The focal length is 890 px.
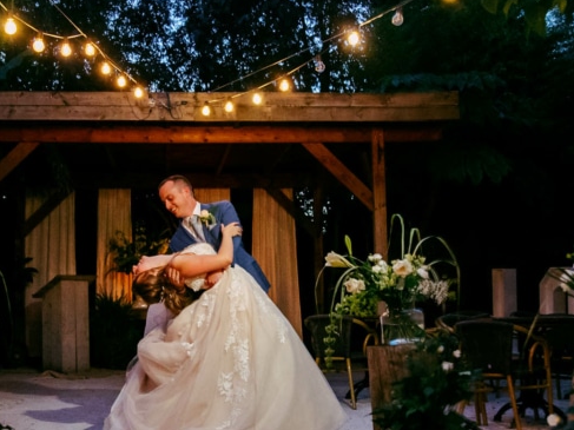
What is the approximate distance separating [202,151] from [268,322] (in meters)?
5.74

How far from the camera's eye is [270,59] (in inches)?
624

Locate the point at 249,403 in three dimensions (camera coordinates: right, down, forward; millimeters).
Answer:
(-248, 1208, 5723)

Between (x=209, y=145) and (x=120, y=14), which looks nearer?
(x=209, y=145)

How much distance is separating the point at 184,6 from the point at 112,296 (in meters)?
6.55

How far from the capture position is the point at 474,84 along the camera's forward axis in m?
12.0

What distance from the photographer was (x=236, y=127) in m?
9.56

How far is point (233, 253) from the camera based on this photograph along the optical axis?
633 centimetres

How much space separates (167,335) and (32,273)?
632 cm

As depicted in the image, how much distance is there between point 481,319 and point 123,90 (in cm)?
458

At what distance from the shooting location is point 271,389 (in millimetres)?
5790

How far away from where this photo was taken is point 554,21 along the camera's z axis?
14.8 meters

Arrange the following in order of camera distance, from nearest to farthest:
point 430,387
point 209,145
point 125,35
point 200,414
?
1. point 430,387
2. point 200,414
3. point 209,145
4. point 125,35

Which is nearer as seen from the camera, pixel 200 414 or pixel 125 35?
pixel 200 414

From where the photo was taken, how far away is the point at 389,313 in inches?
201

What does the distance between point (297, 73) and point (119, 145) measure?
561 centimetres

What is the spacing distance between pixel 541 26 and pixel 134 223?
8.28 m

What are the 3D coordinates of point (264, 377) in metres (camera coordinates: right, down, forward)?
(-0.15, 1.06, 5.82)

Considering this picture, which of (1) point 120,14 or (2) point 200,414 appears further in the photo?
(1) point 120,14

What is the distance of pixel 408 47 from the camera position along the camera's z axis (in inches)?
521

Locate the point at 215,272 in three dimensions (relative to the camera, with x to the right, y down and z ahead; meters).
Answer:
(-0.50, 0.40, 6.17)

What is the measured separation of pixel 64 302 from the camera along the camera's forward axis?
34.8 ft

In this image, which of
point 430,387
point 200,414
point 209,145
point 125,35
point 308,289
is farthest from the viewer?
point 125,35
